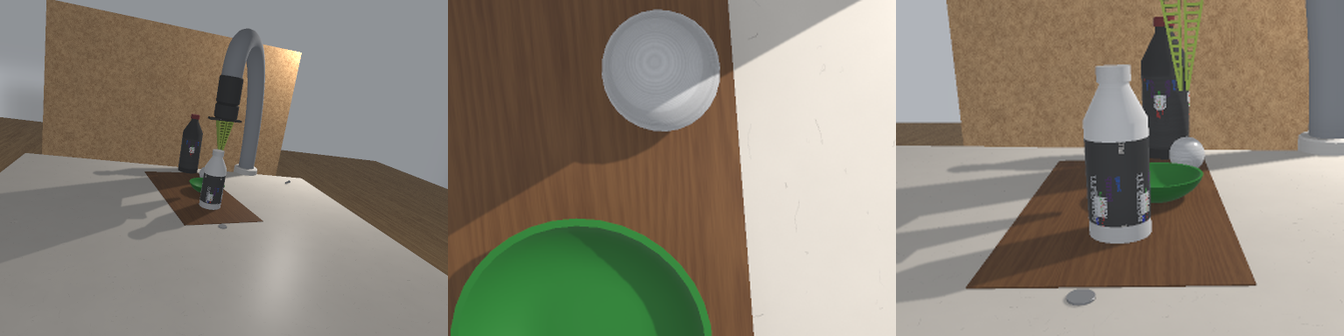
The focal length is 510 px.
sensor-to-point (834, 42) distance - 22 cm
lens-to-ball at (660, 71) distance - 18 cm
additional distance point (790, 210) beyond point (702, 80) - 4 cm
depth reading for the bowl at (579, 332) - 23 cm
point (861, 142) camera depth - 22 cm
